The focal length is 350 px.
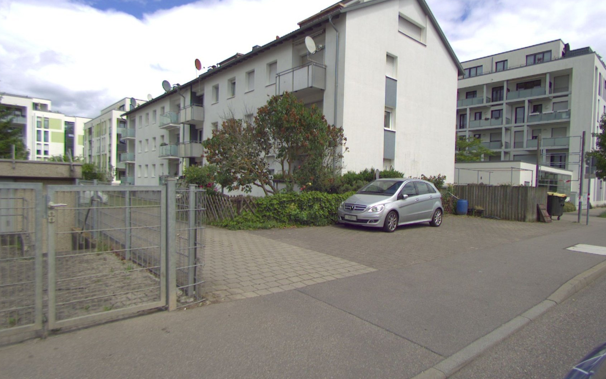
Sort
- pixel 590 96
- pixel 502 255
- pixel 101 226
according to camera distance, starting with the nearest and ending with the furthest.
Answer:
pixel 101 226, pixel 502 255, pixel 590 96

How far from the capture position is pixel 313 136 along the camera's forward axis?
406 inches

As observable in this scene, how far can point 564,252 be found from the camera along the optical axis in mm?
7730

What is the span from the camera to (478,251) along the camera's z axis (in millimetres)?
7648

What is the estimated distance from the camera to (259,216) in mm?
9951

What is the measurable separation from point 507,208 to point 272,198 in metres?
11.7

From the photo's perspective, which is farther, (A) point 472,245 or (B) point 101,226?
(A) point 472,245

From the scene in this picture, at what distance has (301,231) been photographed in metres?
9.47

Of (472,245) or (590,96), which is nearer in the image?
(472,245)

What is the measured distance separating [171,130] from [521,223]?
29417 millimetres

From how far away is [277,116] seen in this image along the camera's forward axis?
1070 centimetres

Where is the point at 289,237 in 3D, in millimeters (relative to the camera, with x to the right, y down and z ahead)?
(-333, 1090, 8427)

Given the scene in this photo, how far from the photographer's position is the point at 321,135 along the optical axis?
10.5 m

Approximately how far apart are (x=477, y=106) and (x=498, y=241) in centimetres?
4364

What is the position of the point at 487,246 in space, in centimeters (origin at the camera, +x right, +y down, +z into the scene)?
(443, 131, 856)

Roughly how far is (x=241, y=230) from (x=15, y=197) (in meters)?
5.80

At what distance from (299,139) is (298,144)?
791mm

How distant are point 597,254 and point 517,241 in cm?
170

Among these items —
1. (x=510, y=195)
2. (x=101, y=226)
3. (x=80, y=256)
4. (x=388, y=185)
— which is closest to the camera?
(x=101, y=226)

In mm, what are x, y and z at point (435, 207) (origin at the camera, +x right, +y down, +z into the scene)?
(4436, 570, 11953)

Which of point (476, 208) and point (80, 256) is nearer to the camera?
point (80, 256)

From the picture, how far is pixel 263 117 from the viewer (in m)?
11.1

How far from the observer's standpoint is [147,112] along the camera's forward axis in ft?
127
